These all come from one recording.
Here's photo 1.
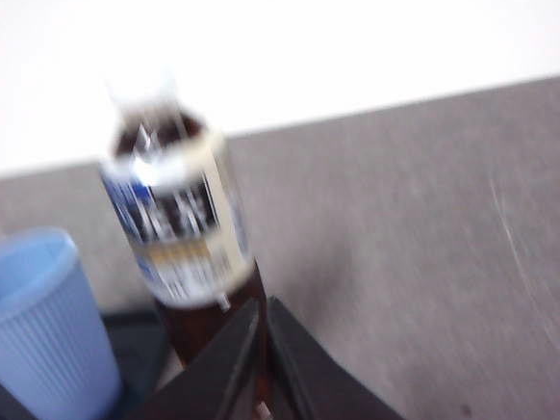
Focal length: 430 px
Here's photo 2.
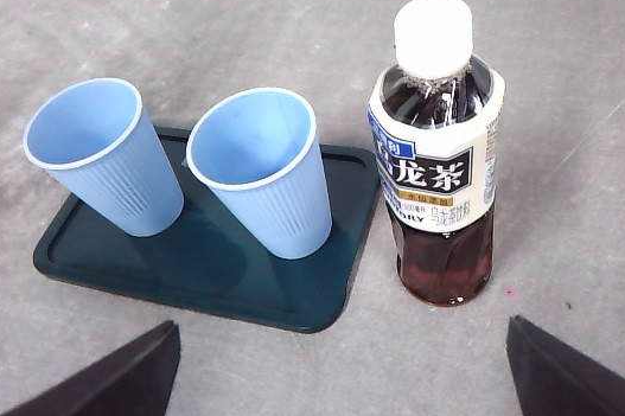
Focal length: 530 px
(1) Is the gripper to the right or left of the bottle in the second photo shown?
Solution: Left.
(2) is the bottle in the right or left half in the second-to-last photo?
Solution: Left.
